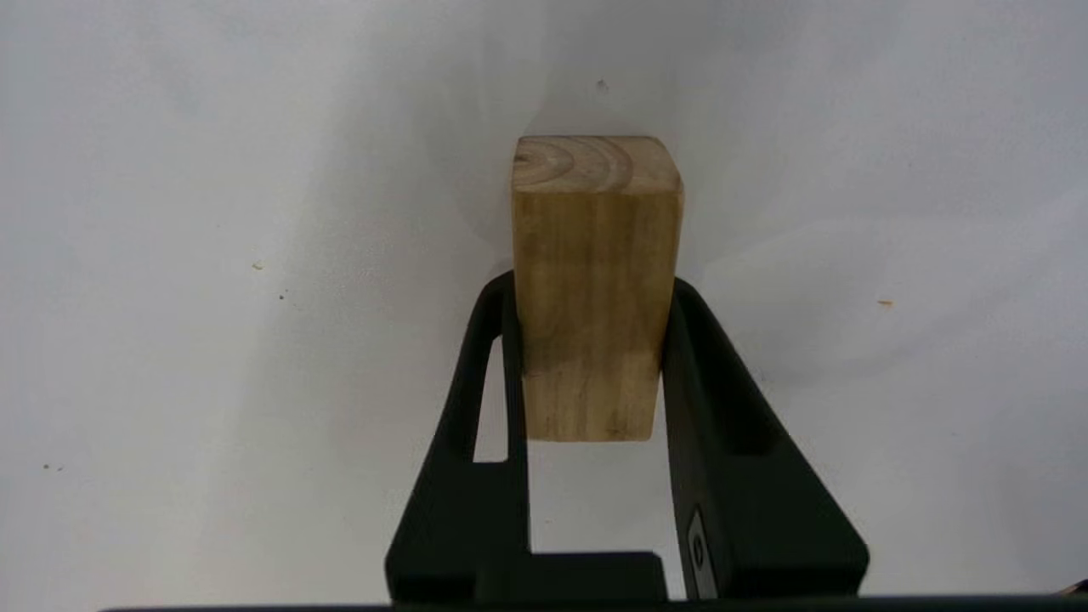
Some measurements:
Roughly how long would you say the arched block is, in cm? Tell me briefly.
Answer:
Measured end to end, the arched block is approximately 6.5 centimetres.
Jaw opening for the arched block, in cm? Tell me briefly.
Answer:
Side to side, the width of the arched block is about 2.9 centimetres.
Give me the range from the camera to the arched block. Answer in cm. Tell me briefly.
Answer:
Along the camera's viewing axis, the arched block is 10.0 centimetres out.
